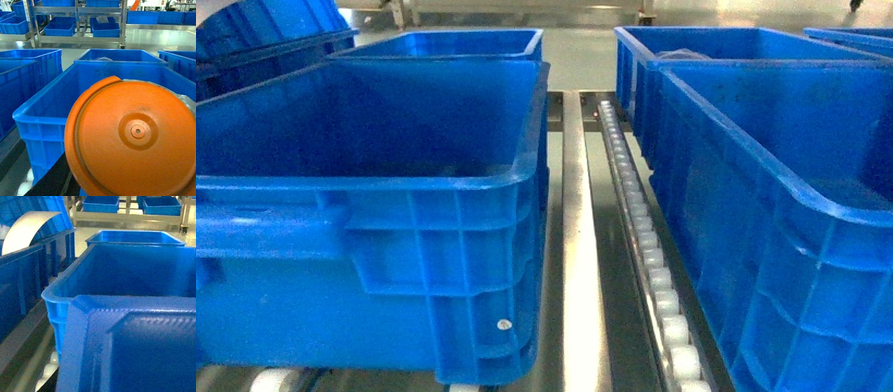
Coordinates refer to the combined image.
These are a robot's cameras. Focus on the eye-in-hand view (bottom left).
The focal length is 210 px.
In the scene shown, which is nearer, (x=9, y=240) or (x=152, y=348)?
(x=152, y=348)

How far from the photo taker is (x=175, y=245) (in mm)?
605

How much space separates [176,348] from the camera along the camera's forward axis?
7.7cm

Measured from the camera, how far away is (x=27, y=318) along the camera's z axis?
0.498 metres

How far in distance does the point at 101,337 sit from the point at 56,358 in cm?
34.1

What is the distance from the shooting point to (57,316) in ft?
0.828

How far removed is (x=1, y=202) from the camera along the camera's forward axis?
24.93 inches

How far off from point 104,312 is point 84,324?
0.035 ft

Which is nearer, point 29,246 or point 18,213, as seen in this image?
point 29,246

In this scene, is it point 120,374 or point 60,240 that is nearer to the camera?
point 120,374

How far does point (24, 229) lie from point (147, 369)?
577 mm

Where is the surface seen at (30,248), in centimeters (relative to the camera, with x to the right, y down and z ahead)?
(-16.2, -11.1, 53.5)

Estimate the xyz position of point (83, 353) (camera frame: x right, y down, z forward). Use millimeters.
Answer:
(-5, 23, 84)

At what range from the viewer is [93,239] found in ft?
2.535

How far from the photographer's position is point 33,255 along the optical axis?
565mm

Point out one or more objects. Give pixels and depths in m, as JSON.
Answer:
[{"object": "crate", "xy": [55, 293], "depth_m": 0.264}, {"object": "curved white sheet", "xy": [25, 230], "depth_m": 0.571}]

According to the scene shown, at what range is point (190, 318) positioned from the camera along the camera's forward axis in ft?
0.282

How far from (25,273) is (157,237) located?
696 mm
